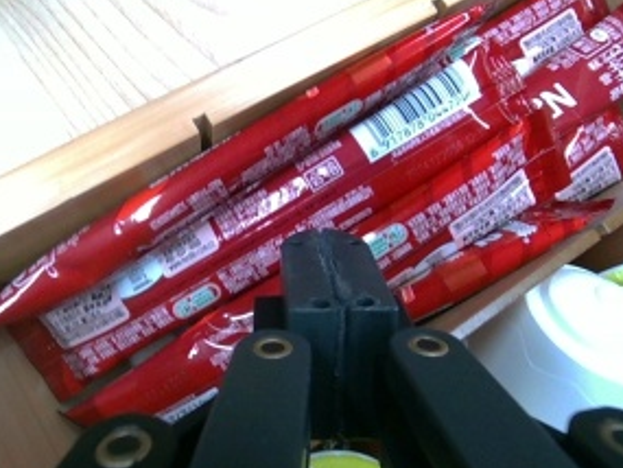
Say which is more distant from the camera: the red sachets seen at (339, 178) or pixel (595, 127).
Answer: Pixel (595, 127)
Pick the farther one: pixel (558, 60) or pixel (1, 47).
Answer: Pixel (1, 47)
Please compute the straight-line distance between the red sachets seen at (339, 178) and pixel (595, 127).
Answer: Roughly 8.5 centimetres
What distance separates pixel (475, 235) from the camera?
Answer: Roughly 12.5 centimetres
